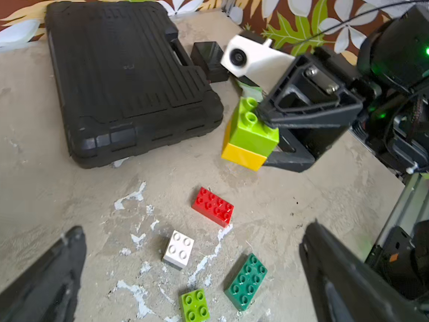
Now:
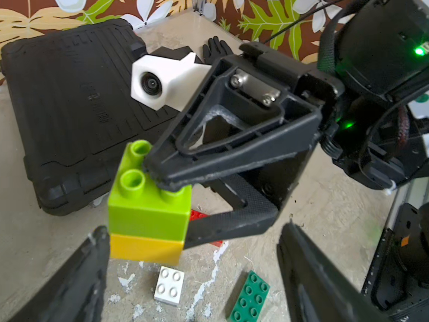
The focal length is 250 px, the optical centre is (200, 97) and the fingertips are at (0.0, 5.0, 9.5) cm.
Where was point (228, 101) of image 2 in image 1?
[300, 84]
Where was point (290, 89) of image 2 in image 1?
[345, 85]
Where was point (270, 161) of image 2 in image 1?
[324, 126]
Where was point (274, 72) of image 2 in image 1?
[336, 72]
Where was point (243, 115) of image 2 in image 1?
[310, 96]
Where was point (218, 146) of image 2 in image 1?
[298, 110]
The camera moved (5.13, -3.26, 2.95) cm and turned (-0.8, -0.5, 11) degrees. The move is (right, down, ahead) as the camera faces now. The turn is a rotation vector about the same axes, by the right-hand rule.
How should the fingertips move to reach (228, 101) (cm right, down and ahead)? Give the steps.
Match in image 1: (300, 84)
Lens distortion: small
With the camera's turn undone = (300, 84) rotated by (0.8, 0.5, -11) degrees = (298, 61)
Disparity in x = 298 - 228 = 70 px
Pixels from centre = 298 - 200 = 98 px
Depth = (focal length · move right - pixels from centre · move ahead) / disparity = (250 · 5.13 - 98 · 2.95) / 70 = (1282.5 - 289.1) / 70 = 993.4 / 70 = 14.2 cm
Right of the camera = (x - centre x) · depth / focal length = (228 - 200) · 14.2 / 250 = 1.6 cm
Down from the camera = (y - centre y) · depth / focal length = (101 - 97) · 14.2 / 250 = 0.2 cm
From the fingertips = (right, down, depth) - fingertips = (1.6, 0.2, 14.2) - (0.0, 5.0, 9.5) = (1.6, -4.8, 4.7) cm
Between the fingers? no
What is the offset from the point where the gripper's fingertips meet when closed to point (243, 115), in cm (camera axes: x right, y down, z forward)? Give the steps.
Match in image 1: (310, 96)
Lens distortion: small
With the camera's turn undone = (310, 96) rotated by (0.8, 0.5, -11) degrees = (310, 71)
Disparity in x = 310 - 243 = 67 px
Pixels from centre = 310 - 200 = 110 px
Depth = (focal length · move right - pixels from centre · move ahead) / disparity = (250 · 5.13 - 110 · 2.95) / 67 = (1282.5 - 324.5) / 67 = 958 / 67 = 14.3 cm
Right of the camera = (x - centre x) · depth / focal length = (243 - 200) · 14.3 / 250 = 2.5 cm
Down from the camera = (y - centre y) · depth / focal length = (115 - 97) · 14.3 / 250 = 1.0 cm
From the fingertips = (right, down, depth) - fingertips = (2.5, 1.0, 14.3) - (0.0, 5.0, 9.5) = (2.5, -4.0, 4.8) cm
Between the fingers? no
